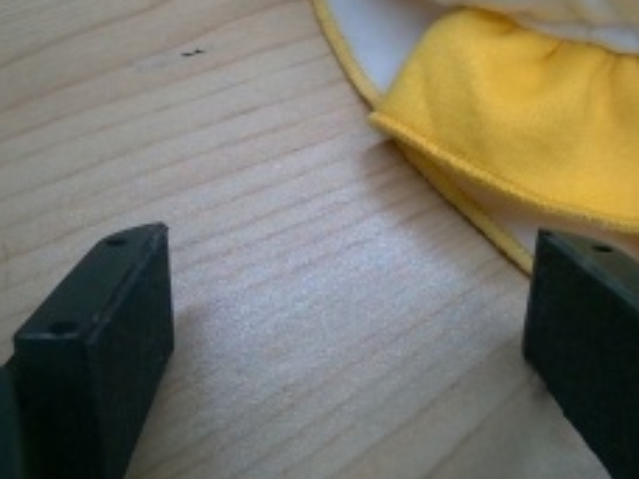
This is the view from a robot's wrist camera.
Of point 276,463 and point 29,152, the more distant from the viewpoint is point 29,152.
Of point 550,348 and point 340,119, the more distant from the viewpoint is point 340,119.
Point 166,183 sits 4.8 in from the camera.
